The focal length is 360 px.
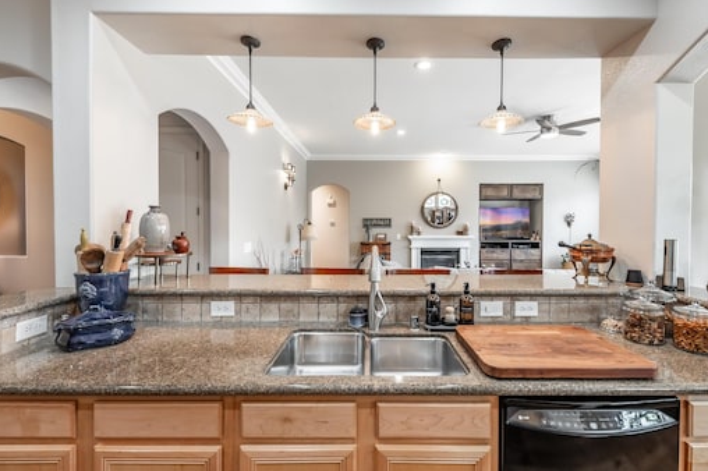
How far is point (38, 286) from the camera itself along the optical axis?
13.7ft

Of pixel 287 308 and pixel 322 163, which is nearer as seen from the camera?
pixel 287 308

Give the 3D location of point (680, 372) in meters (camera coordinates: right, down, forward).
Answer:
(1.14, 0.48, 1.20)

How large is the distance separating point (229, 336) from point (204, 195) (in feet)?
8.30

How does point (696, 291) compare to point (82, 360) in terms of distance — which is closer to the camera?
point (82, 360)

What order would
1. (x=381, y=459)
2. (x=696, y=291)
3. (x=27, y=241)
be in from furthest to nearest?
(x=27, y=241)
(x=696, y=291)
(x=381, y=459)

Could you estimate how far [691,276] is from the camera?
98.2 inches

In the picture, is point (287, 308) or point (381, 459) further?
point (287, 308)

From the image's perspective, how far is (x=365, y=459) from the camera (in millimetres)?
1190

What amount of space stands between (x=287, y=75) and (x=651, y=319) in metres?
3.40

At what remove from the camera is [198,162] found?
3.79 m

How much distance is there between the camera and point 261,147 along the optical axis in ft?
14.7

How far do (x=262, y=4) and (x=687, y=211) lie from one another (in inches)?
96.1

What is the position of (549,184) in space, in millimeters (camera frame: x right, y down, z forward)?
(4140, -1078, 7255)

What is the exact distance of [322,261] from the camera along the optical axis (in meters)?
8.76

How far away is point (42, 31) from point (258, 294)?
1.92 meters

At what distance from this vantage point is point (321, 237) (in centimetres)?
866

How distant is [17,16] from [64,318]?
173 centimetres

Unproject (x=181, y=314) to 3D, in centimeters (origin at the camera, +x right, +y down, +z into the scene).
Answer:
(-86, 39, 186)

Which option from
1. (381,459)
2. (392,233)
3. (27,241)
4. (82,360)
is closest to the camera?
(381,459)

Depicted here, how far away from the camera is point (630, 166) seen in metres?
1.94

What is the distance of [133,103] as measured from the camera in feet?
7.10

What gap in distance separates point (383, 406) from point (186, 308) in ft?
3.85
